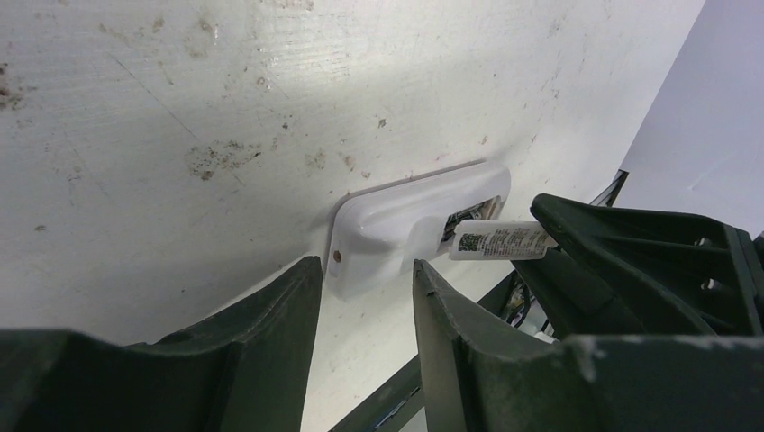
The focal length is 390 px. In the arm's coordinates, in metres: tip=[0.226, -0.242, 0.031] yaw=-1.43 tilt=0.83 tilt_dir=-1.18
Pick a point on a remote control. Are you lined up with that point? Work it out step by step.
Remote control: pixel (396, 225)
Spot straight below the gripper: (346, 250)
Gap right in the picture ≈ 0.023 m
Gap up in the picture ≈ 0.002 m
Picture right, in the arm's axes = (cos(yaw), sin(yaw)) = (cos(-1.43), sin(-1.43)) = (0.140, -0.990)
Picture up, in the arm's axes = (-sin(yaw), cos(yaw)) = (0.990, 0.140)
Move = gap right × picture right + gap up × picture up = 0.023 × (0.140, -0.990) + 0.002 × (0.990, 0.140) = (0.005, -0.022) m
Target = tip + move = (0.226, -0.242) + (0.005, -0.022) = (0.231, -0.264) m
Distance to move = √(0.005² + (-0.022)²) = 0.023 m
Lined up (within 0.02 m)? 0.023 ≥ 0.02, so no
